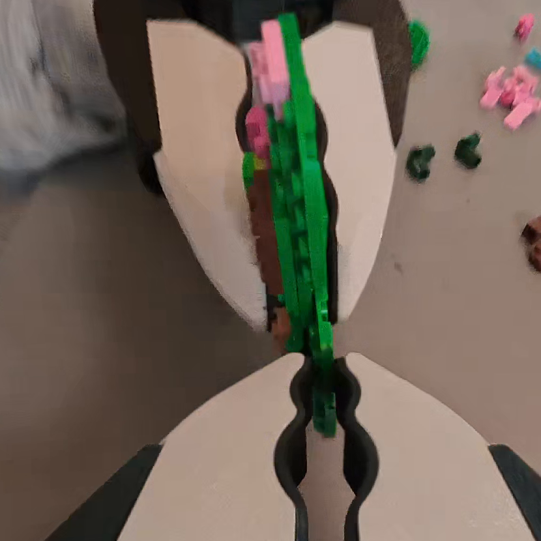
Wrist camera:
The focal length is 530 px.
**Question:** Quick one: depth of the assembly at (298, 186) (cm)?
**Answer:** 10.5

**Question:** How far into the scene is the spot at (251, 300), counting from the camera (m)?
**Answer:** 0.148

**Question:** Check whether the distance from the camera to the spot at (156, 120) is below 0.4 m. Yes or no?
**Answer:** Yes.

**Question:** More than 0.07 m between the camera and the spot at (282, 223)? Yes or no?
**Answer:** Yes.

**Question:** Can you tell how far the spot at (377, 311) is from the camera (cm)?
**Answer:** 23.4

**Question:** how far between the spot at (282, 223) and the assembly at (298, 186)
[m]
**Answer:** 0.014

